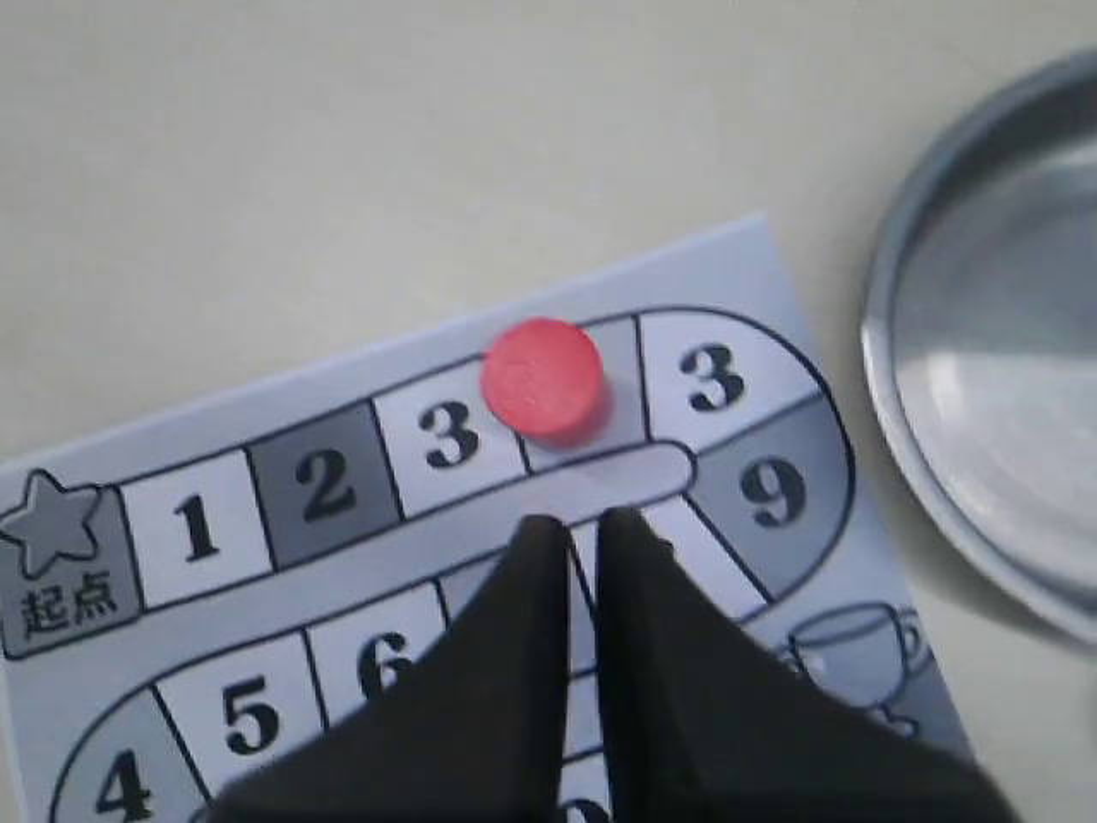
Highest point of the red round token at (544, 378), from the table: 2 inches
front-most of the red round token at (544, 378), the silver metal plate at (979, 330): the red round token
